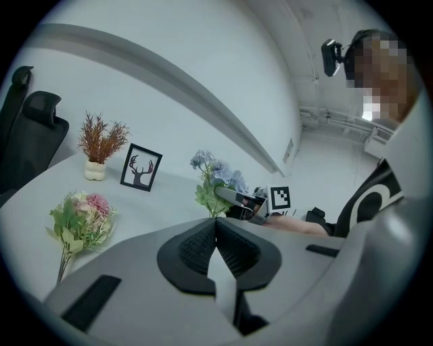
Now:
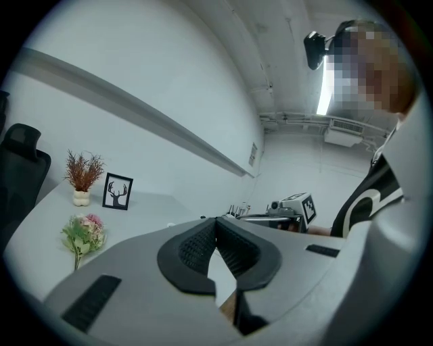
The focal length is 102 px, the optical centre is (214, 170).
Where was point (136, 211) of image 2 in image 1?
[159, 195]
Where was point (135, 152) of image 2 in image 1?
[167, 128]
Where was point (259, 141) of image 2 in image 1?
[296, 138]
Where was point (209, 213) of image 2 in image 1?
hidden
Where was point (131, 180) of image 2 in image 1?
[160, 156]
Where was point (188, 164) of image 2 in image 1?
[222, 150]
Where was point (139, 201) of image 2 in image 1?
[164, 183]
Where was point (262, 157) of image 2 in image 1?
[297, 156]
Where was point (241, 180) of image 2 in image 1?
[271, 176]
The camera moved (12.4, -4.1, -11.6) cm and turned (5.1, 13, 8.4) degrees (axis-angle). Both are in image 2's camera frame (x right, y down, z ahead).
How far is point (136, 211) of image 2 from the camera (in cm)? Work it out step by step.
Match in image 1: (159, 195)
Lens distortion: too large to triangulate
Depth by eye ≈ 51.5 cm
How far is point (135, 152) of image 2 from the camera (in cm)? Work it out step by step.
Match in image 1: (167, 128)
Lens distortion: too large to triangulate
Depth by eye ≈ 74.1 cm
